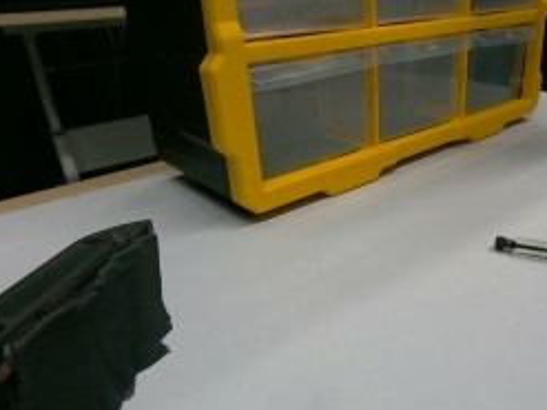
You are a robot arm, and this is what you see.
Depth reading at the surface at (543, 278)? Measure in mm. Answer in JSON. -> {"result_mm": 247}
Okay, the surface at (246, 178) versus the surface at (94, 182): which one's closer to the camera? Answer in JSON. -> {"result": "surface at (246, 178)"}
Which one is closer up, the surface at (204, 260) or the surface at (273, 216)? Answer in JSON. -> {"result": "surface at (204, 260)"}
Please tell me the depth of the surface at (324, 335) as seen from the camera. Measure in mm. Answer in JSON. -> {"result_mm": 230}
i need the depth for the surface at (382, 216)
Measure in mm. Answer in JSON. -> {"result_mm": 340}
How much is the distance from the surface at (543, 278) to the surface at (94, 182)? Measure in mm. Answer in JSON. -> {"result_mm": 396}
